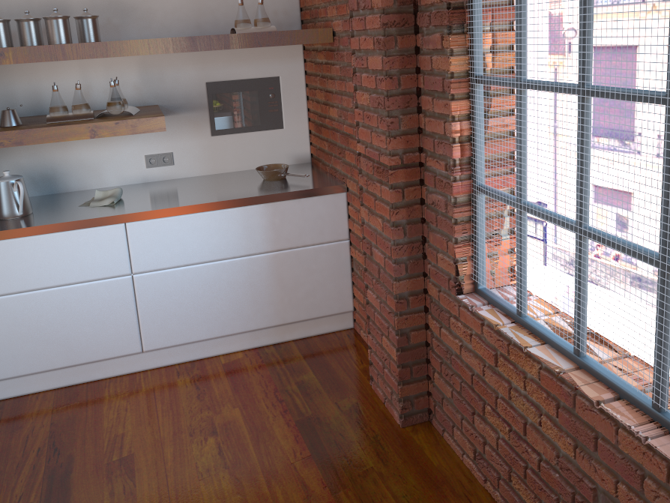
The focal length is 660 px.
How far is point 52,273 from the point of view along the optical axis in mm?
3290

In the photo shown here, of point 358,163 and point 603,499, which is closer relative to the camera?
point 603,499

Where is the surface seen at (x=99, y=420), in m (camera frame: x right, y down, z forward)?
(-1.09, 0.77, 3.19)

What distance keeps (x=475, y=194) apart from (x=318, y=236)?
4.61 feet

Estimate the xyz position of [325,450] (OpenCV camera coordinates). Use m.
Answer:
(-0.04, 0.82, 2.86)

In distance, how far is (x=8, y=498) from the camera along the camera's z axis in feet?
8.92

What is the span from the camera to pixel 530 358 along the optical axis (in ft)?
6.87

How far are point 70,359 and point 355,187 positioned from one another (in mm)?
1693

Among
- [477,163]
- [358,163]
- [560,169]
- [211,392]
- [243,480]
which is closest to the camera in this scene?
[477,163]

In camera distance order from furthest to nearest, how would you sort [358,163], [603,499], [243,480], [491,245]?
[358,163]
[243,480]
[491,245]
[603,499]

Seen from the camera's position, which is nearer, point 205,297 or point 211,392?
point 211,392

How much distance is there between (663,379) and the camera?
167 centimetres

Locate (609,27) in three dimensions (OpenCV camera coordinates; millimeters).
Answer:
(2422, -1965, 5587)

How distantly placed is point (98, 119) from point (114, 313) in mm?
992

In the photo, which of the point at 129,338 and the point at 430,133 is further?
the point at 129,338

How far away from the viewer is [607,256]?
246 inches

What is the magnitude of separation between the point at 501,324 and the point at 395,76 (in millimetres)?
996

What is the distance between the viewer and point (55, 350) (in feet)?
11.2

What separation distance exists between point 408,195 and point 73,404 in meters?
1.96

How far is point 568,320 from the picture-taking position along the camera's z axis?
226cm

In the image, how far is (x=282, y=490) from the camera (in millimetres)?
2642

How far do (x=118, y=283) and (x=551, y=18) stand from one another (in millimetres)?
4844

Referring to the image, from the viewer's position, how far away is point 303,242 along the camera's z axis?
143 inches
